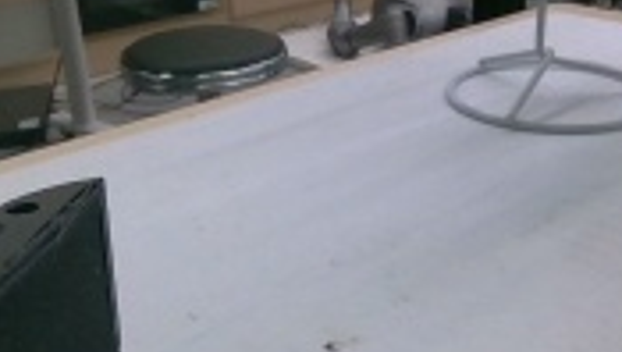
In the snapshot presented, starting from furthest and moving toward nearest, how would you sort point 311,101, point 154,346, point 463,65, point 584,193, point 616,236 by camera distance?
1. point 463,65
2. point 311,101
3. point 584,193
4. point 616,236
5. point 154,346

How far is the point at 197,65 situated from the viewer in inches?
53.82

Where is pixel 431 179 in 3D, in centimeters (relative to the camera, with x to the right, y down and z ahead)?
(6.3, 0.2, 39.7)

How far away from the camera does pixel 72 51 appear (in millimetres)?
1998

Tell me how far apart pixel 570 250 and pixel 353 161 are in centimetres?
13.8

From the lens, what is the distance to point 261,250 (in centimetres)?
34.0

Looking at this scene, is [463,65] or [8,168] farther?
[463,65]

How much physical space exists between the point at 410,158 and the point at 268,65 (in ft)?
3.29

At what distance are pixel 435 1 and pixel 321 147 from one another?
2.13m

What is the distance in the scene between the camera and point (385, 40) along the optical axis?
2.55 metres

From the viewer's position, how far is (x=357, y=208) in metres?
0.37

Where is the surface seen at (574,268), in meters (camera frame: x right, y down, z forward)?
(0.108, 0.038, 0.312)

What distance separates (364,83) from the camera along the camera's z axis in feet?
1.78

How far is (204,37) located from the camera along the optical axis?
152.8 cm

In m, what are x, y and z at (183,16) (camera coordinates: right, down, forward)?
(-0.473, -0.596, 2.902)

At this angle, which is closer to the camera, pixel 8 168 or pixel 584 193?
pixel 584 193

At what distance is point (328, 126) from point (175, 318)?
207mm

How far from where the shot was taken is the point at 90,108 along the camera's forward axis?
2081 mm

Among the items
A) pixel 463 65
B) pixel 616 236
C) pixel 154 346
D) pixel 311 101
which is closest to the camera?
pixel 154 346

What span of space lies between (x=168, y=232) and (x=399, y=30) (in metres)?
2.23

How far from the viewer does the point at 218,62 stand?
137.7 cm

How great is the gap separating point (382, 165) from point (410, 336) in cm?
15.1

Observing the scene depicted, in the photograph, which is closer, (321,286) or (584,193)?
(321,286)
